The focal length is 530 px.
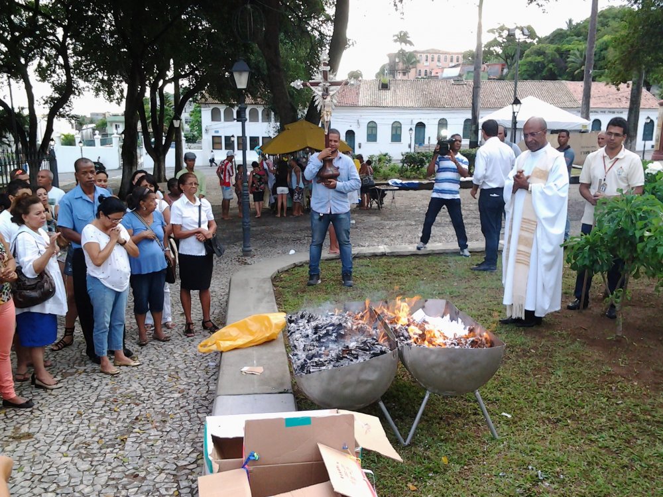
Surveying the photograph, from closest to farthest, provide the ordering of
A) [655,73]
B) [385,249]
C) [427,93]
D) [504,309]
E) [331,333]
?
[331,333] < [504,309] < [385,249] < [655,73] < [427,93]

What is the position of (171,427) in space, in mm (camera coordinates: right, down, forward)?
(-1203, 1342, 4004)

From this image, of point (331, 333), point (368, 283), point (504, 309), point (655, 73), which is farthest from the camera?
point (655, 73)

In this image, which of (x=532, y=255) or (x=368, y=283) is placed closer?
(x=532, y=255)

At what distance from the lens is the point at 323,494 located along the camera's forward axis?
245 cm

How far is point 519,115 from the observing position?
15812 mm

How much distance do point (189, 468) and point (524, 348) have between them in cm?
327

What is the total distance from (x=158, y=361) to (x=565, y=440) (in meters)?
3.64

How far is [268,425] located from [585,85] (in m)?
30.3

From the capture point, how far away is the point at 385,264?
8.50 m

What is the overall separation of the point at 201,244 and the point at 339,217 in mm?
2077

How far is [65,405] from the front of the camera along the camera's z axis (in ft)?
14.2

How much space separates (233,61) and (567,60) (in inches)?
2270

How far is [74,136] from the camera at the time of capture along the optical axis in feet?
230

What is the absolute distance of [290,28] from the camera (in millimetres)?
16734

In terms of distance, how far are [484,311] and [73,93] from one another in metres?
25.1

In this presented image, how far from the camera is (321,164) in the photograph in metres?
6.91

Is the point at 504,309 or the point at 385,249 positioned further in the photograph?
the point at 385,249

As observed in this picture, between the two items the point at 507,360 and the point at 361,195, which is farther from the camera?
the point at 361,195

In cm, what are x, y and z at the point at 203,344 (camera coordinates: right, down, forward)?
(-127, 96, 530)

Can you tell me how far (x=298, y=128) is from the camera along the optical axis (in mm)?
13055

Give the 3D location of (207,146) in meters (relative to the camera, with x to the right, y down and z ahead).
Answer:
(-14.21, -11.63, 60.91)

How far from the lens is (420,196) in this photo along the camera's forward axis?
62.7ft
